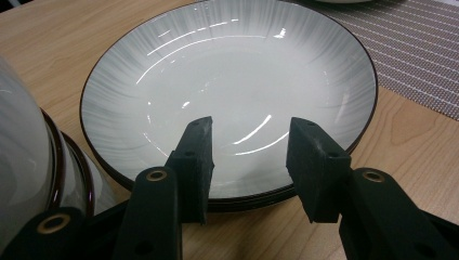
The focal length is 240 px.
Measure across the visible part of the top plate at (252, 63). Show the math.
Real span ≈ 16.4 cm
Edge pixels: (81, 105), (374, 105)
Span in pixels = 374 - 81 = 293 px
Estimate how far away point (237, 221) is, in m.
0.130
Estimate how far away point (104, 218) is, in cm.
6.2
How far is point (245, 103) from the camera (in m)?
0.169
